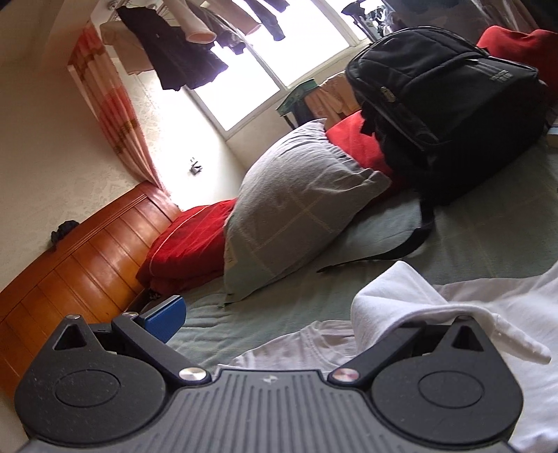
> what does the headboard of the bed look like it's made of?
brown wooden panels
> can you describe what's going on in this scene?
it's a tilted view of a bed with a grey-green sheet, a striped grey pillow, some red cushions or fabric and a black backpack on it. white cloth is lying near the dark gripper at the bottom, and clothes are hanging up by a bright window. there's also an orange-red curtain on the left.
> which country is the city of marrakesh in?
marrakesh is in morocco.
> 6 inches: is the spot at pixel 385,60 farther than that from the camera?
yes
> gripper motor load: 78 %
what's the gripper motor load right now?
the gripper motor load is 78 %.
